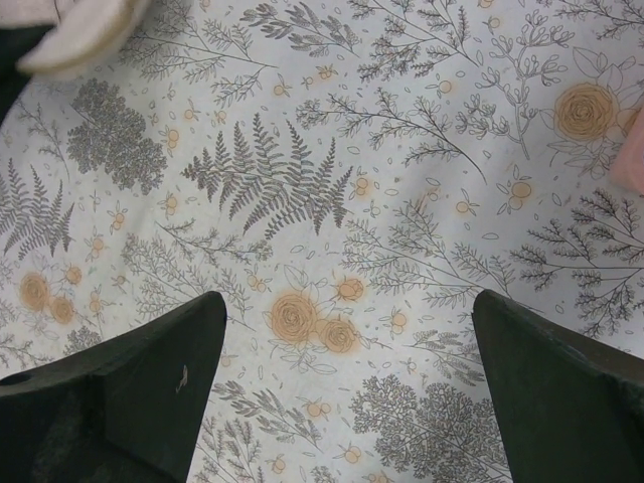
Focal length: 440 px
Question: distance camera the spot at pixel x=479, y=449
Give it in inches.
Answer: ~12.3 inches

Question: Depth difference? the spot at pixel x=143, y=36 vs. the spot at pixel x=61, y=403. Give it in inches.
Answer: ~13.3 inches

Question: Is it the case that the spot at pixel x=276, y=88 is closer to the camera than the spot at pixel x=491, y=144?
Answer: no

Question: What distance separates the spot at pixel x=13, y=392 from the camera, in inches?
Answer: ~2.6 inches

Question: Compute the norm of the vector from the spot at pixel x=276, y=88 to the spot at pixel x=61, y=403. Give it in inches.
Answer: ~13.0 inches

